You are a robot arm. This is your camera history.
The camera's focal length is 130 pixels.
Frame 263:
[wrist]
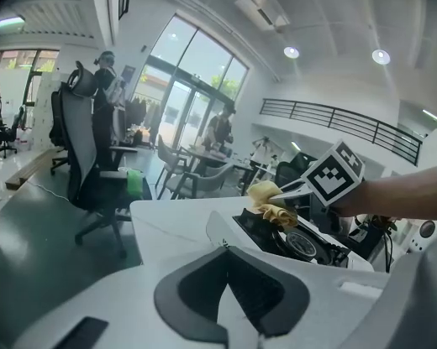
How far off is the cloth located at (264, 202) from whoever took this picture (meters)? Around 0.29 m
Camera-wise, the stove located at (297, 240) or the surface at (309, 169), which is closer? The surface at (309, 169)
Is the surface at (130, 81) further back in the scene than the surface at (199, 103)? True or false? False
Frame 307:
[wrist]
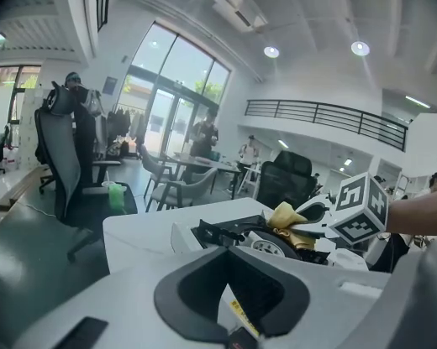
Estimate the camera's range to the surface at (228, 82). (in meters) Around 4.45 m
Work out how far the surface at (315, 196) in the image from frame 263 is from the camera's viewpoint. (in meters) Around 0.17 m
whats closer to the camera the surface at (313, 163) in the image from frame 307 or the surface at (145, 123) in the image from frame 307 The surface at (145, 123) in the image from frame 307
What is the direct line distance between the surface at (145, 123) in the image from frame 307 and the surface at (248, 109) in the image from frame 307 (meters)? Around 4.08 m
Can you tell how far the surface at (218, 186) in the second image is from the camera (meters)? Around 3.49 m
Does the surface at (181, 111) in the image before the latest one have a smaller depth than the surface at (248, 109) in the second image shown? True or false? True
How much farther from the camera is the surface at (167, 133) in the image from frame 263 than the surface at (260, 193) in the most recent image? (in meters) 2.84 m
